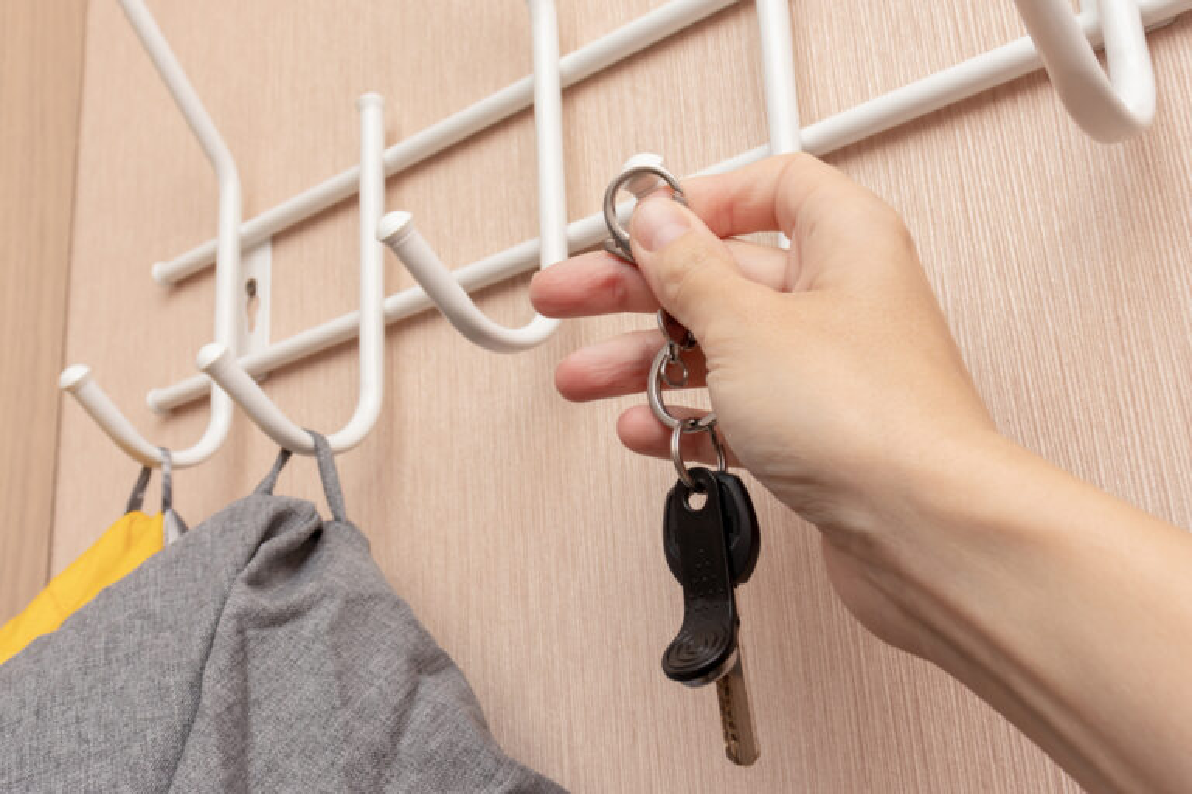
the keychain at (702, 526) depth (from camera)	0.384 meters
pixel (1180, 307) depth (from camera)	0.406 meters
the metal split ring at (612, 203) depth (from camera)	0.392 meters
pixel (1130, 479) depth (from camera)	0.406 meters
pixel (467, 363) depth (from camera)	0.573 meters
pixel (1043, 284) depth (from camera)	0.428 meters
